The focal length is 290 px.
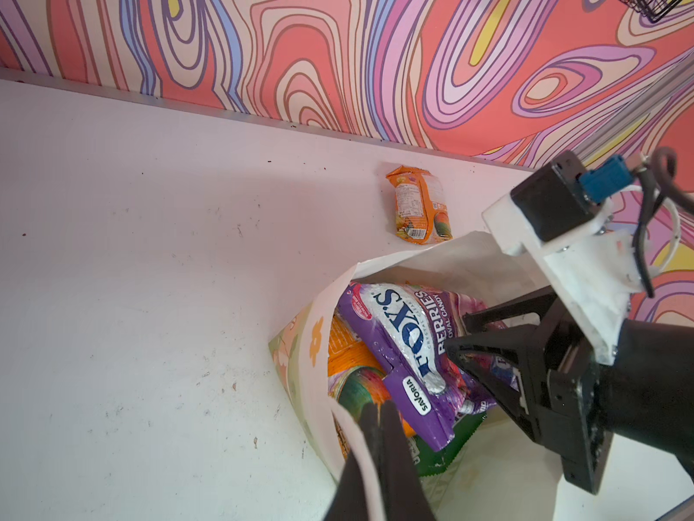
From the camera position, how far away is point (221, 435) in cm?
34.6

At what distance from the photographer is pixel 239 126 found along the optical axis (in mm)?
525

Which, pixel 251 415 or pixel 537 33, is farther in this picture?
pixel 537 33

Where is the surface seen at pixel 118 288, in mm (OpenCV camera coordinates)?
(-270, 31, 377)

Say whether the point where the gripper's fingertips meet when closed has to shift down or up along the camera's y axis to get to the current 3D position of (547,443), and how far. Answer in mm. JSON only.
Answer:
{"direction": "down", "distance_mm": 44}

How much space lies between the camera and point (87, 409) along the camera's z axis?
327 mm

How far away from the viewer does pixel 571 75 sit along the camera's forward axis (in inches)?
22.06

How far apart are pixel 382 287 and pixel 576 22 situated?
23.88 inches

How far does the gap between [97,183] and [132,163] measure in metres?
0.05

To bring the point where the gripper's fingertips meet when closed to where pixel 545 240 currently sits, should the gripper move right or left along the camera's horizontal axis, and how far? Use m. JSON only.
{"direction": "right", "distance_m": 0.090}

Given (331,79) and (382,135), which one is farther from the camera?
(382,135)

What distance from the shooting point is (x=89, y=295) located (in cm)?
36.7

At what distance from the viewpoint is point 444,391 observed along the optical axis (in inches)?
8.13

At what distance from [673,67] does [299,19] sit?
775mm

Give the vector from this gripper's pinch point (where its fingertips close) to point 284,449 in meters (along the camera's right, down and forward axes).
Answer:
(-0.079, 0.159, 0.262)

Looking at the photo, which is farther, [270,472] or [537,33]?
[537,33]

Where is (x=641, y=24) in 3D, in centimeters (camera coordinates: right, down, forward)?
(54.3, -40.7, 48.0)

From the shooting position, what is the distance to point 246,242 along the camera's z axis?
0.44m

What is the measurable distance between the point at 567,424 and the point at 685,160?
792mm

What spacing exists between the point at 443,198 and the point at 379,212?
0.14 m

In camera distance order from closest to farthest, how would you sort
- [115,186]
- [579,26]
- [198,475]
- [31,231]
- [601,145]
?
[198,475], [31,231], [115,186], [579,26], [601,145]

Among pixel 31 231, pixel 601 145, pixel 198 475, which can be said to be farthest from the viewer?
pixel 601 145

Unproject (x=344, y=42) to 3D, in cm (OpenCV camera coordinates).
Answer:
(-0.2, -33.5, 47.6)

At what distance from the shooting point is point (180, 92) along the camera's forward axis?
518 millimetres

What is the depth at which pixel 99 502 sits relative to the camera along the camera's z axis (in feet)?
0.99

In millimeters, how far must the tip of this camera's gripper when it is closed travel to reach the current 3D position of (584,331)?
120
